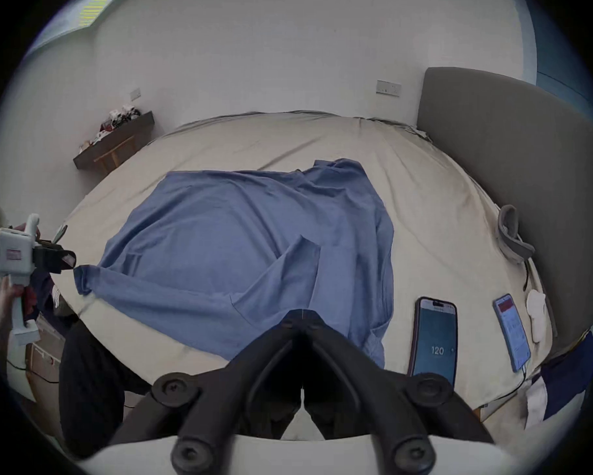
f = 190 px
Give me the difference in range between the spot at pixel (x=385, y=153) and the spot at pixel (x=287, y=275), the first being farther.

32.6 centimetres

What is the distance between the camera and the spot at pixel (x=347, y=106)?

103.7 centimetres

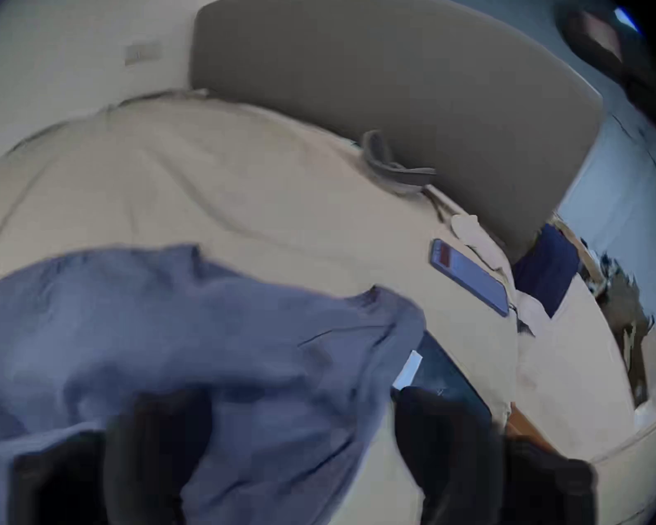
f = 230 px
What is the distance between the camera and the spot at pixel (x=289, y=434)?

12.9 centimetres

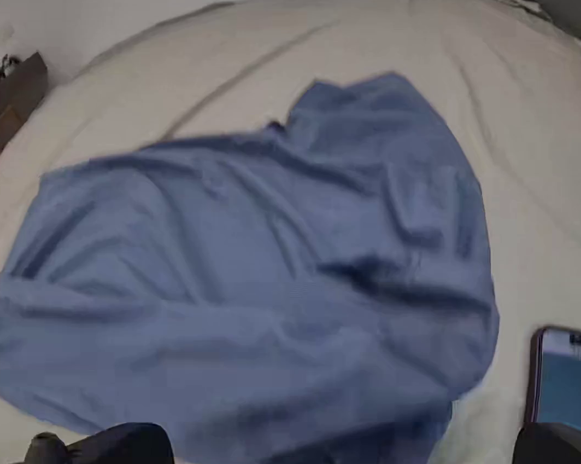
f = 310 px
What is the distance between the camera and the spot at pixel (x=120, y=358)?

21.7 centimetres

